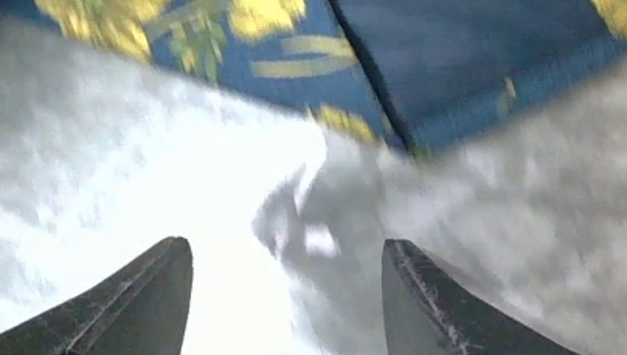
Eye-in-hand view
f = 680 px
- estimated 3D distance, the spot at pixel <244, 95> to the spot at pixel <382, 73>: 3cm
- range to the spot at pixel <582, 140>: 14cm
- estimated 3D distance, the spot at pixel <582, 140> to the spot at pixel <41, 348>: 11cm
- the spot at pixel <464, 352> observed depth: 8cm
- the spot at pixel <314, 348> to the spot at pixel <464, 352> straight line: 9cm
